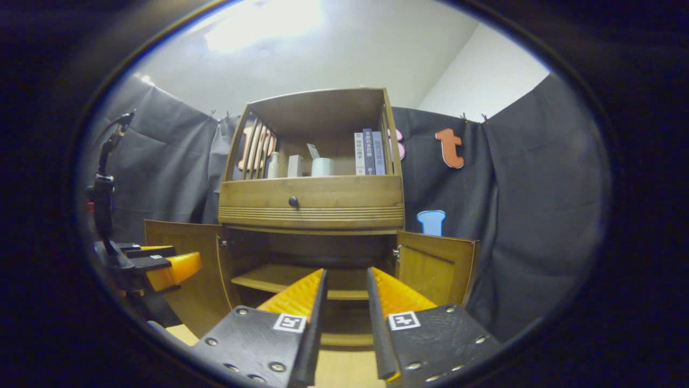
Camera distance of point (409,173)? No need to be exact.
0.73 metres

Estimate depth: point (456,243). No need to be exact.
0.15 metres

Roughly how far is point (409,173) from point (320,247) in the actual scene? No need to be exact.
0.52 metres

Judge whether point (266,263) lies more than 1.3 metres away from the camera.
no

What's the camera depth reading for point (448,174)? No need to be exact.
0.71 metres

